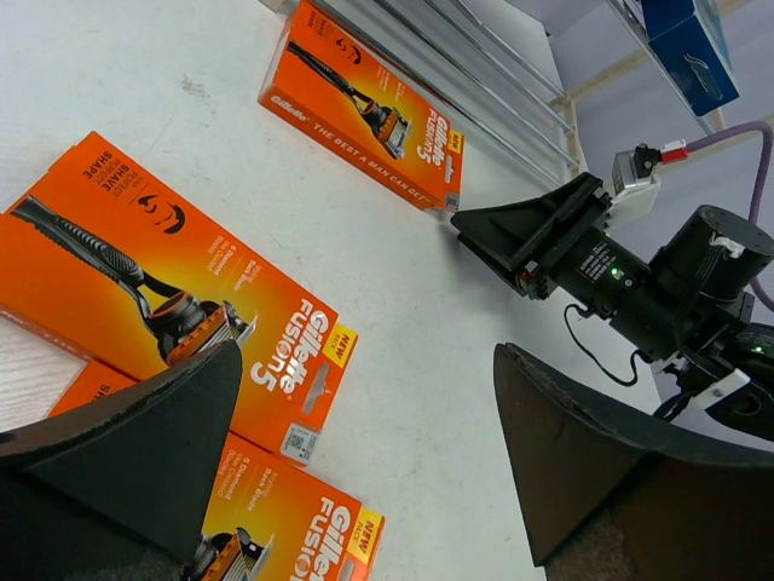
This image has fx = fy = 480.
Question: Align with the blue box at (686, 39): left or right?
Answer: right

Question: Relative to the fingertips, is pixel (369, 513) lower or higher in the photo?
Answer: lower

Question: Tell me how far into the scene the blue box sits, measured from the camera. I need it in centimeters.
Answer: 36.7

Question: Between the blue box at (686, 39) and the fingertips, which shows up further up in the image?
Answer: the blue box at (686, 39)

